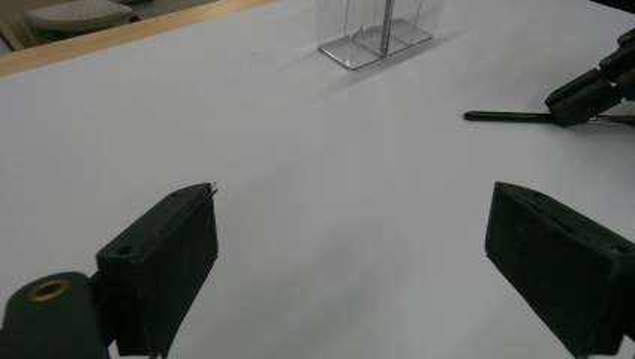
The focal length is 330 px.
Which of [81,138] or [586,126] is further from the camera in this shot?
[586,126]

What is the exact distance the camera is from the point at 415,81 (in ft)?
1.015

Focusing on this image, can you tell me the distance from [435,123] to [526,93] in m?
0.107

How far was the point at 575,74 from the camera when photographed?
32.3 centimetres

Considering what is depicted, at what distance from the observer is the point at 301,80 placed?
0.307 m

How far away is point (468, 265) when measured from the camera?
189 millimetres

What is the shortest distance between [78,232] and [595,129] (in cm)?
39.2

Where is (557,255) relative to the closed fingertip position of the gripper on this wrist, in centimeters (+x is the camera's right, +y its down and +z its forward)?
(4.2, 0.9, -4.4)

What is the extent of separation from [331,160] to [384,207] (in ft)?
0.175

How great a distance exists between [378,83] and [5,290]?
30.1 centimetres

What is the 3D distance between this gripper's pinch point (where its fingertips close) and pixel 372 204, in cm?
10.6

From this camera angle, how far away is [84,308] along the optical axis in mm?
54

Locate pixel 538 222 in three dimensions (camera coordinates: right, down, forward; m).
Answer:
(0.051, 0.010, 0.075)

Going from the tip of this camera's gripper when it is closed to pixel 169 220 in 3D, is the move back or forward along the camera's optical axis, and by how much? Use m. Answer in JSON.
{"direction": "back", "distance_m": 0.041}

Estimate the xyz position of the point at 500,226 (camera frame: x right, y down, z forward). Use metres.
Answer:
(0.050, 0.013, 0.088)

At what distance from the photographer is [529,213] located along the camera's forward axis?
78 mm

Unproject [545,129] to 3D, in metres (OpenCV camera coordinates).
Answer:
(0.189, -0.042, 0.268)

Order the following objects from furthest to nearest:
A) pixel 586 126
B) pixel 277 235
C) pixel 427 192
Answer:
1. pixel 586 126
2. pixel 427 192
3. pixel 277 235

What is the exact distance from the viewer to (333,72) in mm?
317

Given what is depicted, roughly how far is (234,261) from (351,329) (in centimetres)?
7.5

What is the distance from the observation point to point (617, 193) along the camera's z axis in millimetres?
225

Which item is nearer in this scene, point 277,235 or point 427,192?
point 277,235

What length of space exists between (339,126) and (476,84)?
0.149 m

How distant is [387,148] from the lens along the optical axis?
0.249 m

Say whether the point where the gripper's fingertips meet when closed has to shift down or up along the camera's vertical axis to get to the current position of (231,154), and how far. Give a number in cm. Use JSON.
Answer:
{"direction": "up", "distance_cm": 2.6}

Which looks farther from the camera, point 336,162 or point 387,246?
point 336,162

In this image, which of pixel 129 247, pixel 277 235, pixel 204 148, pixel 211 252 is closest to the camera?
pixel 129 247
